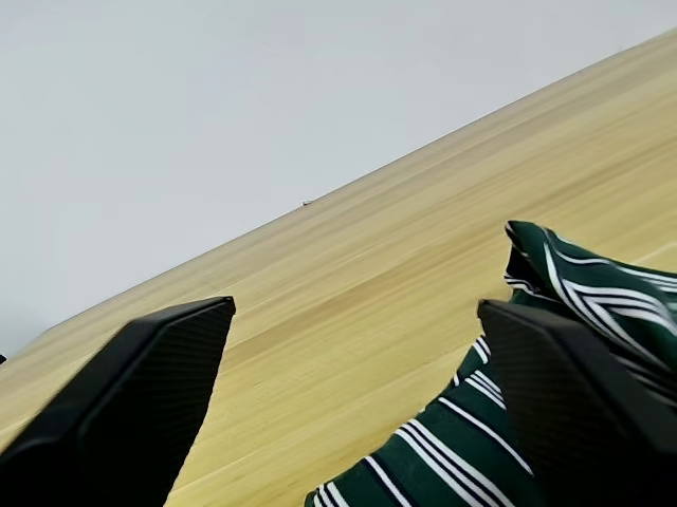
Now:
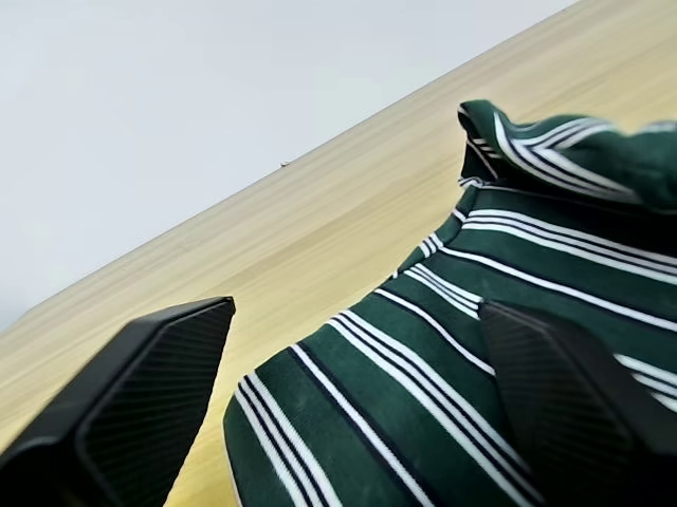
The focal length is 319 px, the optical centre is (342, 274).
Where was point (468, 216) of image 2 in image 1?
hidden
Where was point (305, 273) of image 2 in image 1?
[344, 341]
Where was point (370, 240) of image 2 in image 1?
[409, 314]
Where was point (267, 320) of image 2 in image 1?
[309, 393]
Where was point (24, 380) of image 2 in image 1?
hidden
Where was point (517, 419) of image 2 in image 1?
on the gripper
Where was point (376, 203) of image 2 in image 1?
[409, 269]
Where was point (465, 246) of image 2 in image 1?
hidden
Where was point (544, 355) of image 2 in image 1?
on the gripper
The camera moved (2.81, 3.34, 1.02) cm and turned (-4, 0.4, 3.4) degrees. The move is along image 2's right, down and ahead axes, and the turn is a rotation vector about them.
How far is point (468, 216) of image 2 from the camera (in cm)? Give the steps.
Same point in image 1: hidden, so can't triangulate
Depth: about 15.5 cm
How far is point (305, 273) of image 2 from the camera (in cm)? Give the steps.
Same point in image 1: (344, 341)
Lens distortion: small
With the camera's turn undone = (344, 341) rotated by (4, -0.4, -3.4) degrees = (345, 318)
Parallax in y = 318 - 273 = 45 px
Pixels from centre = 318 - 274 = 44 px
Depth = (focal length * move down - pixels from centre * move ahead) / parallax = (319 * 3.34 - 44 * 1.02) / 45 = (1065.46 - 44.88) / 45 = 1020.58 / 45 = 22.7 cm
